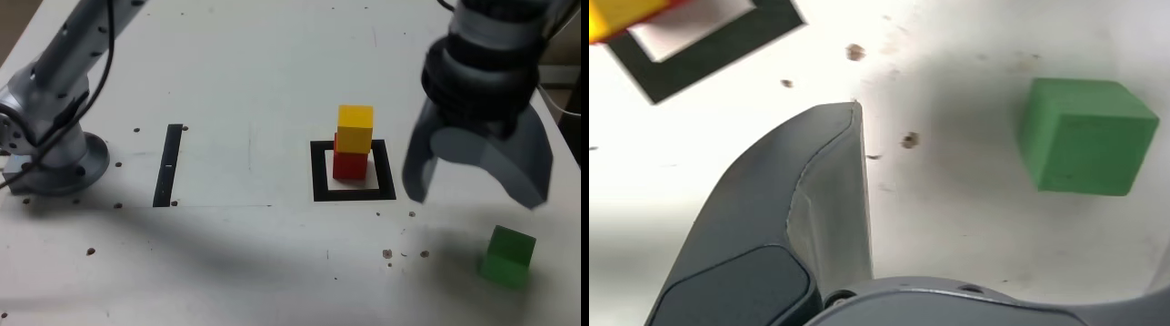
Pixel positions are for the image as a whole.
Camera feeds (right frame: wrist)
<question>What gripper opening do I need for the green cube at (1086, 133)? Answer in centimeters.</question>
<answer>I'd put it at 5.9 centimeters.</answer>
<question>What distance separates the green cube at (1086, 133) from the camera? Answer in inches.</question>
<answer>That's 7.0 inches.</answer>
